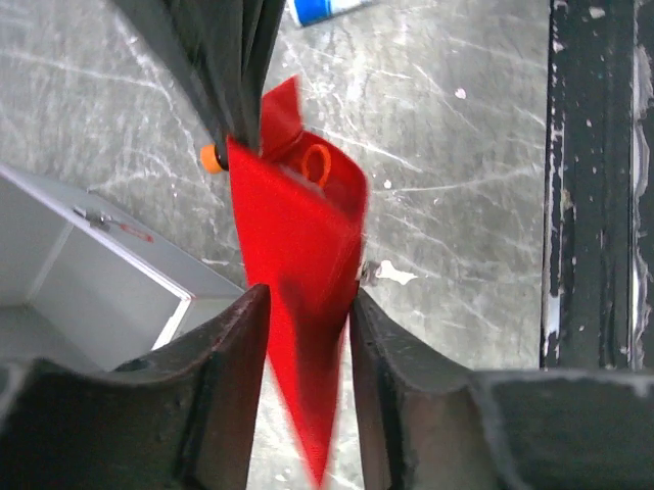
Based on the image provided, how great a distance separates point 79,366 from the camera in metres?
0.075

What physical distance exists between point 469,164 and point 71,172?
447 millimetres

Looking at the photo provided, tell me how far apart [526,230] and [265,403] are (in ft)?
0.922

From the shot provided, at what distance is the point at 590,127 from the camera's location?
13.15 inches

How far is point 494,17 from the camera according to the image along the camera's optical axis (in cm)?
36.8

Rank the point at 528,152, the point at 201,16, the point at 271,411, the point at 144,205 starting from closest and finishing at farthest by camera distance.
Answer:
the point at 201,16 < the point at 528,152 < the point at 271,411 < the point at 144,205

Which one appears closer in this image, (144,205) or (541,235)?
(541,235)

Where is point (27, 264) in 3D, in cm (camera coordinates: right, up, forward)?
(-32.6, -1.9, 43.2)

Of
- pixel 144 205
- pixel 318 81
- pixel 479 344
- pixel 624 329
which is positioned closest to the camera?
pixel 479 344

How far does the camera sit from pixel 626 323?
308mm

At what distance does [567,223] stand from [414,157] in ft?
0.461

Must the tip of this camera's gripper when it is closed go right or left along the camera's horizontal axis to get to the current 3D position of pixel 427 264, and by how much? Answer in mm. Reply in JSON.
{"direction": "right", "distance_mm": 89}

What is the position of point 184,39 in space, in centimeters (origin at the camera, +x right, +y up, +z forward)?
(-4.2, 6.2, 11.7)

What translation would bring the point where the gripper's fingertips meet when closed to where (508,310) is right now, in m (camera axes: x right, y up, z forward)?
(0.151, -0.034, 0.183)

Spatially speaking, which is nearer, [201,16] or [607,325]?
[201,16]

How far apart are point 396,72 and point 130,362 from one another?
0.373 meters

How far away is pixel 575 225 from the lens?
32.8 centimetres

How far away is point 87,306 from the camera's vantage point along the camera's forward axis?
1.430ft

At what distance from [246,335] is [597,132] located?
35.3cm

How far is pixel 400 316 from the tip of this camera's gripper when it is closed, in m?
0.218

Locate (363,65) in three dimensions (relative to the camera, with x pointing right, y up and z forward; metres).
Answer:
(0.037, 0.180, 0.395)

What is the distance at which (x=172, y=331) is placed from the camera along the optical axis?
4.16 inches

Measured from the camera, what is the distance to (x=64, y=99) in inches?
19.27

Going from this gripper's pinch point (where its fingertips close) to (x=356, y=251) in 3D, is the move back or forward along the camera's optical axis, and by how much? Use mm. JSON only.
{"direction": "back", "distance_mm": 28}

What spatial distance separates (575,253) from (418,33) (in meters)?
0.249

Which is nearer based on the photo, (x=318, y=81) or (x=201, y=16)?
(x=201, y=16)

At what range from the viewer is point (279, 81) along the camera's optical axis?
416 millimetres
